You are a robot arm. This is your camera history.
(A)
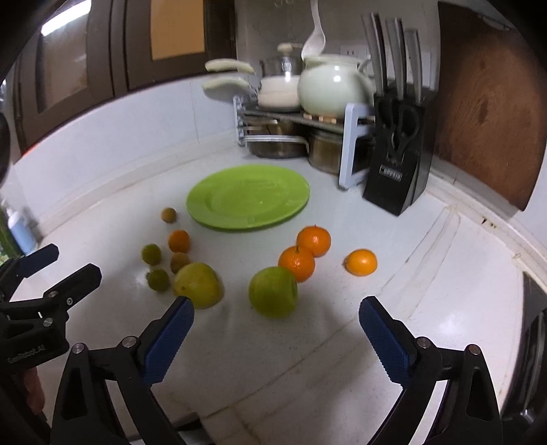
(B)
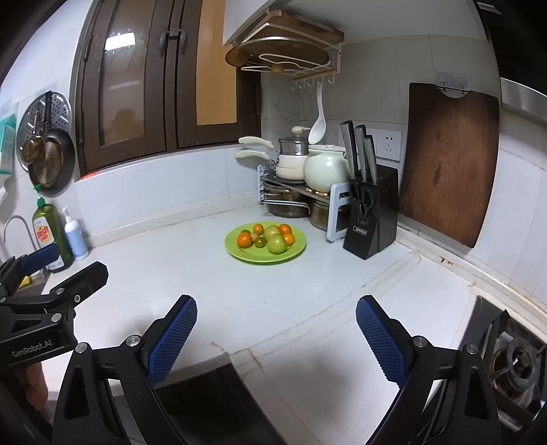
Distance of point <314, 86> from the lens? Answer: approx. 59.7 cm
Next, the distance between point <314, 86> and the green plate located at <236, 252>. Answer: approx. 61.5 cm
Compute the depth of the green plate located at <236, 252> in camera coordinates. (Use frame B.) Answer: approx. 52.2 cm
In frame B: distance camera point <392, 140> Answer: approx. 51.2 cm
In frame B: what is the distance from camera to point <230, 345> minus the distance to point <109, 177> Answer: approx. -23.0 cm
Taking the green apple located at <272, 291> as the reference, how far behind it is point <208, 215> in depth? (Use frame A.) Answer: approx. 14.1 cm
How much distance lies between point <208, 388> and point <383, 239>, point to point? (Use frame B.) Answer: approx. 53.0 cm
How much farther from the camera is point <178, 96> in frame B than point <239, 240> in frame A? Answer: 29.9 cm
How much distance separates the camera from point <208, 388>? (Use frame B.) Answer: approx. 24.9 cm
